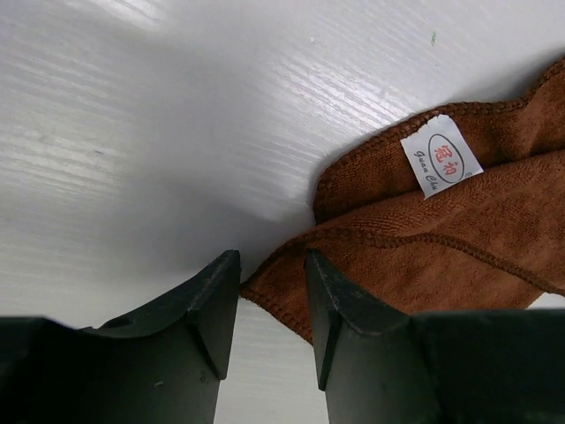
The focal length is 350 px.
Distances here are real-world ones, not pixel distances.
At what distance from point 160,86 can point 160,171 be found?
1.18 inches

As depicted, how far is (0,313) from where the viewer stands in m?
0.13

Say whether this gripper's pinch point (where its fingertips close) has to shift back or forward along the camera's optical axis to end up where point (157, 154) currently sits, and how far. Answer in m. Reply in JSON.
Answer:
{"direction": "back", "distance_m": 0.025}

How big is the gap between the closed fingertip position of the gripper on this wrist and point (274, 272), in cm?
1.1

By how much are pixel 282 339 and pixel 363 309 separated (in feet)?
0.35

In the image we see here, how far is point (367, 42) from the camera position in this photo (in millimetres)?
127

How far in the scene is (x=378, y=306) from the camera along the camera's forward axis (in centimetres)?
8.4

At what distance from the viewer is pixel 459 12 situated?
131 mm

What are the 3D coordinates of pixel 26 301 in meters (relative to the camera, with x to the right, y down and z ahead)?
(-0.101, 0.033, 0.134)

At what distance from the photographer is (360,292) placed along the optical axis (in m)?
0.09

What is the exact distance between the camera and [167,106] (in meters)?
0.12

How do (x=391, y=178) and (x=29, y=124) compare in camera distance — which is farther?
(x=391, y=178)

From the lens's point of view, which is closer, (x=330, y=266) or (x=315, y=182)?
(x=330, y=266)

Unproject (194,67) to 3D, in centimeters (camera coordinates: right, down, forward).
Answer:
(-3.0, -5.0, 11.5)

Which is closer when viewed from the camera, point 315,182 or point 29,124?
point 29,124

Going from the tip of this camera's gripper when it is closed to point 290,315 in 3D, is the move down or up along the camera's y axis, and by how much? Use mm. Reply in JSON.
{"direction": "down", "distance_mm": 32}

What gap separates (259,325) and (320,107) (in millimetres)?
106

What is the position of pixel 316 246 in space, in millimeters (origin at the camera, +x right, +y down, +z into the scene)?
(14, 13, 153)

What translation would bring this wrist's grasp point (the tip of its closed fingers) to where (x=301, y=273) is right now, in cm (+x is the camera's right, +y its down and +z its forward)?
(1.4, 1.0, 1.2)

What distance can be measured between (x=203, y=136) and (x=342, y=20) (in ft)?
0.21

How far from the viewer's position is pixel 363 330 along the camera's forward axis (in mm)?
61

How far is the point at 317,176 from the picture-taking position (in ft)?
0.47

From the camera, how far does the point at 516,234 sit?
0.596ft

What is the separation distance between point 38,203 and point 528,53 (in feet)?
0.67

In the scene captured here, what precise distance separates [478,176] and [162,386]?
0.14 meters
